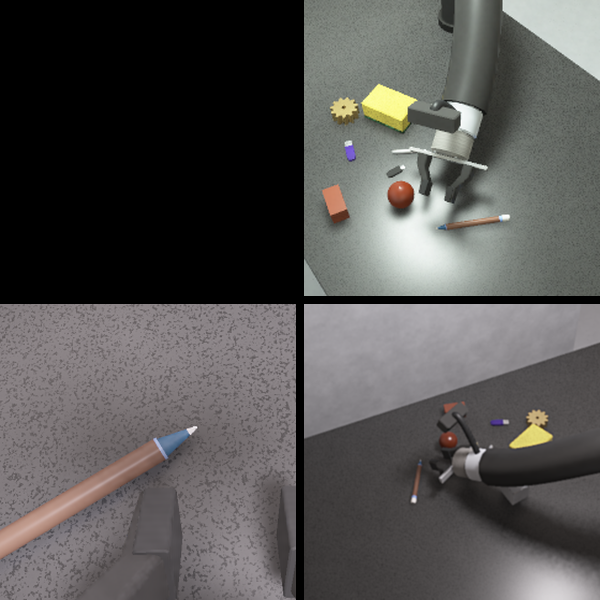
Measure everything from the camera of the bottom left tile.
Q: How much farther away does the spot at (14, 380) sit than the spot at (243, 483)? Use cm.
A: 4.8 cm
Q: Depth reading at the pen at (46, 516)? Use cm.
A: 16.7 cm
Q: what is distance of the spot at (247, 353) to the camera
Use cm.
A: 18.0 cm
